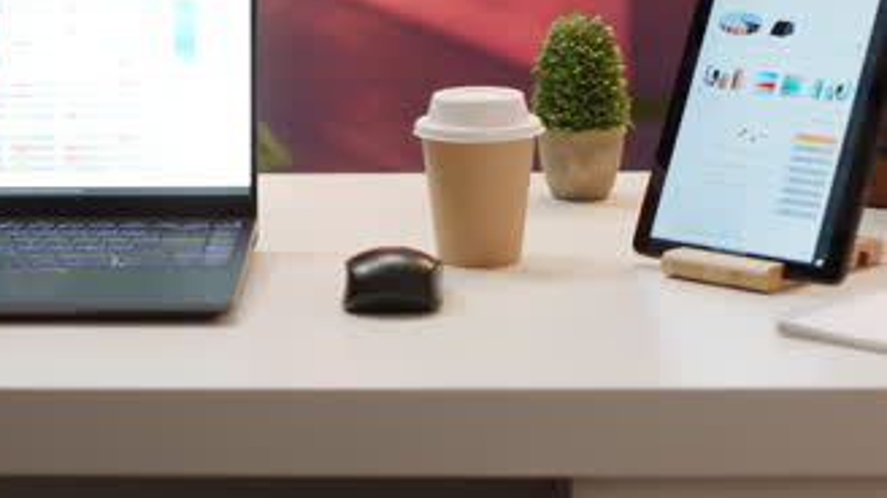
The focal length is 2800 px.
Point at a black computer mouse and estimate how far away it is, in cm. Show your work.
Location: (393, 282)
Endpoints: (347, 282), (439, 282)
Size in the image = 439 − 347 = 92 px
Physical size ≈ 5.5 cm
Depth = focal length × physical size / size in the image = 2800 × 5.5 / 92 = 167.4 cm
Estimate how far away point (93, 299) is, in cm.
169.9
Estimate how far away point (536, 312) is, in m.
1.71
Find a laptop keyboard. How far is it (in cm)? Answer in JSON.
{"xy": [6, 242], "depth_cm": 183.5}
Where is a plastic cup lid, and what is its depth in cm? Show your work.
Location: (477, 117)
Endpoints: (417, 120), (536, 117)
Size in the image = √((536 − 417)² + (120 − 117)²) = 119 px
Physical size ≈ 7.6 cm
Depth = focal length × physical size / size in the image = 2800 × 7.6 / 119 = 178.8 cm
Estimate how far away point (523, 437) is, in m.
1.56
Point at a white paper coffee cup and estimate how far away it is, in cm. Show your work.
Location: (480, 171)
Endpoints: (477, 87), (480, 266)
Size in the image = √((480 − 477)² + (266 − 87)²) = 179 px
Physical size ≈ 11.5 cm
Depth = focal length × physical size / size in the image = 2800 × 11.5 / 179 = 179.9 cm
